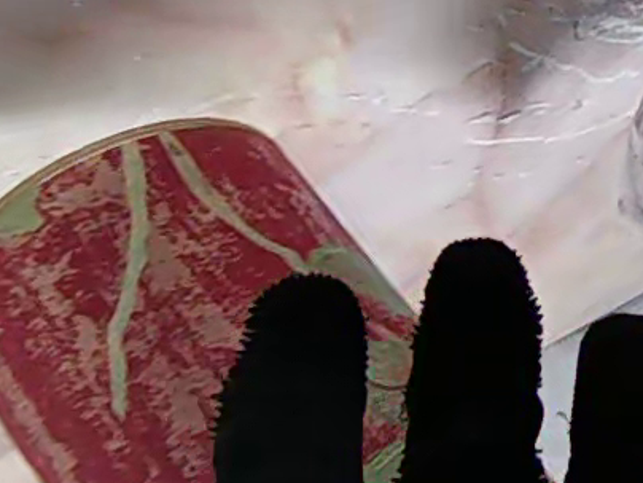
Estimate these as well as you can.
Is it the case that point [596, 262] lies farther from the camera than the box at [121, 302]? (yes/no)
Yes.
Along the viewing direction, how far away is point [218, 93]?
Point [218, 93] sits 25.4 cm from the camera.
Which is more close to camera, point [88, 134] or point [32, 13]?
Of the two, point [88, 134] and point [32, 13], the one nearest the camera is point [32, 13].
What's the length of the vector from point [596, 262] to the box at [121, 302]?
The segment joining point [596, 262] and the box at [121, 302] has a length of 44.0 cm.
